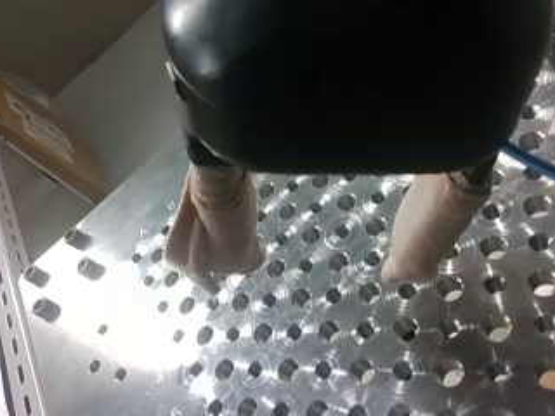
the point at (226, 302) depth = 220 mm
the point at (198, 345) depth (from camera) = 214 mm
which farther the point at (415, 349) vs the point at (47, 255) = The point at (47, 255)
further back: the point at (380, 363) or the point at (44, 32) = The point at (44, 32)
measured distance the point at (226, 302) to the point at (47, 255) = 142 mm
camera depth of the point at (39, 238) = 1450 mm
